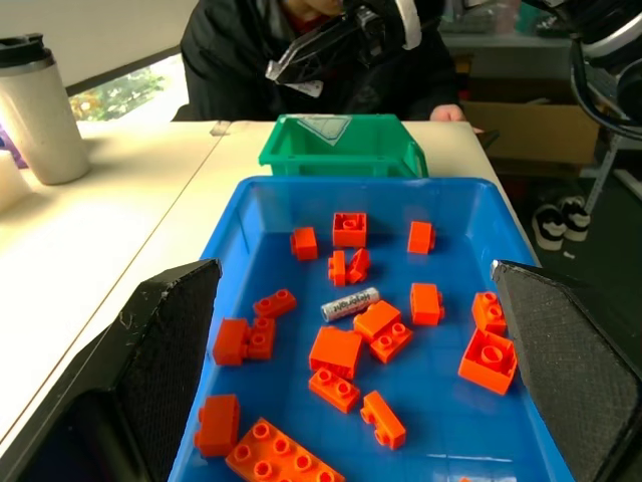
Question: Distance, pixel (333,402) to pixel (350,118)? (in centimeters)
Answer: 32.4 centimeters

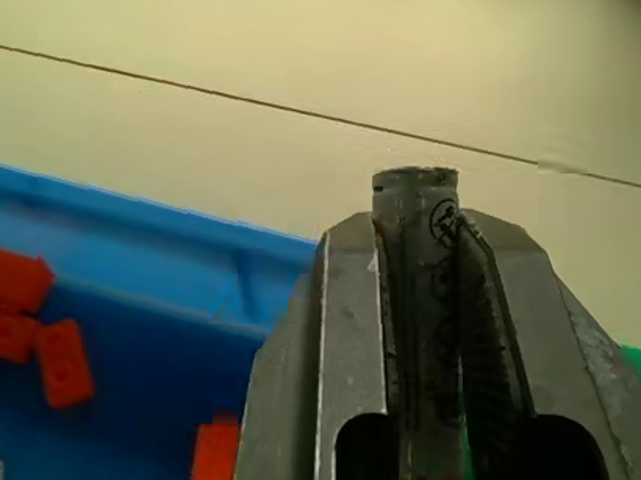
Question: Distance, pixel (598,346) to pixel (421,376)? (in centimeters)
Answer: 3.1 centimeters

